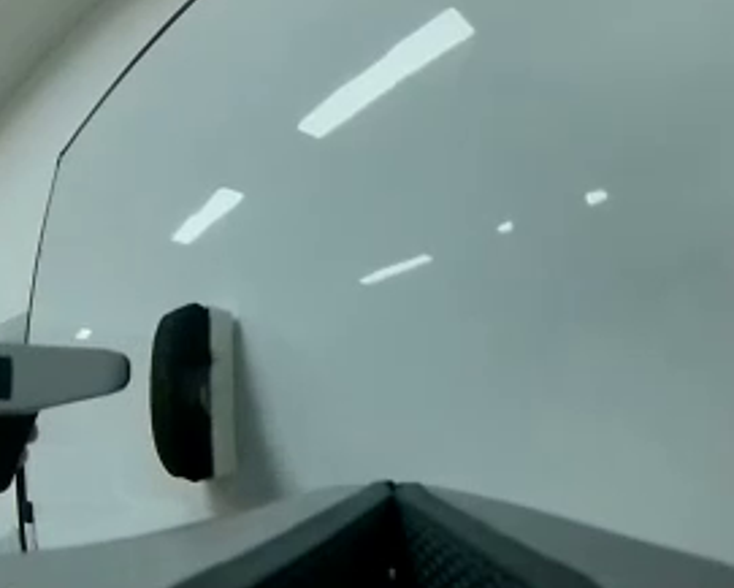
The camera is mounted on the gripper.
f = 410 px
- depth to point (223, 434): 10 inches
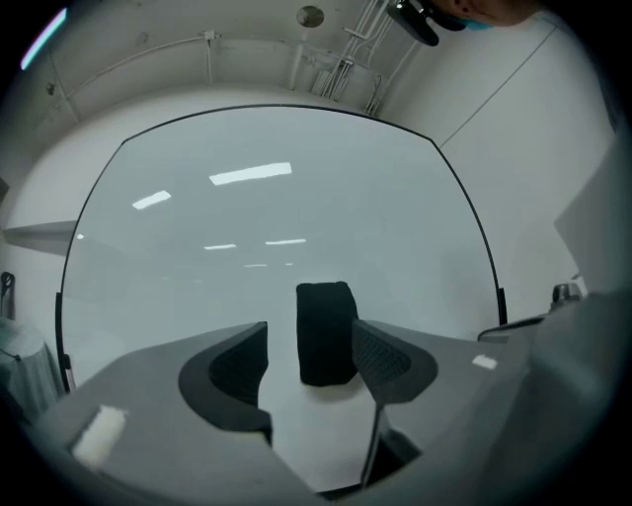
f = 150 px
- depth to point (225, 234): 7 inches
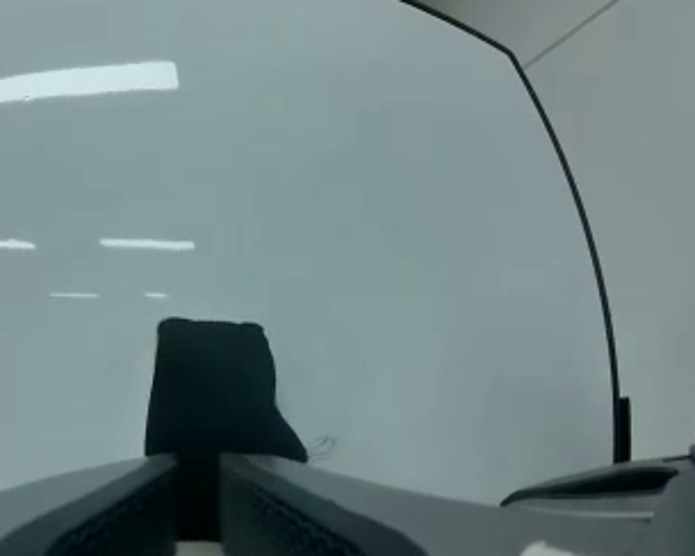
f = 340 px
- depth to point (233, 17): 11 inches
